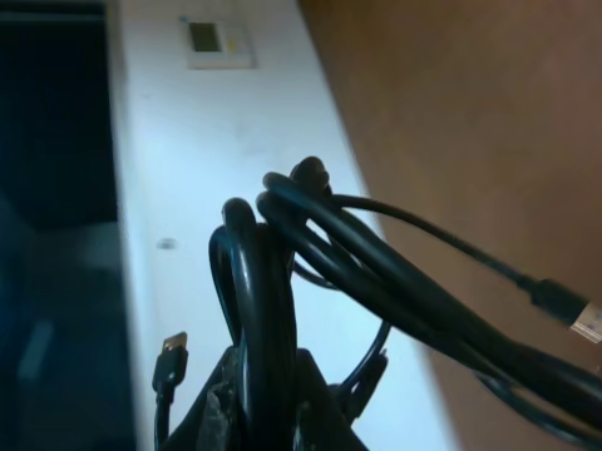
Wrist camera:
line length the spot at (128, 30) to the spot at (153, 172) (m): 0.314
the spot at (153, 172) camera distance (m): 0.618
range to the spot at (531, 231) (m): 0.406
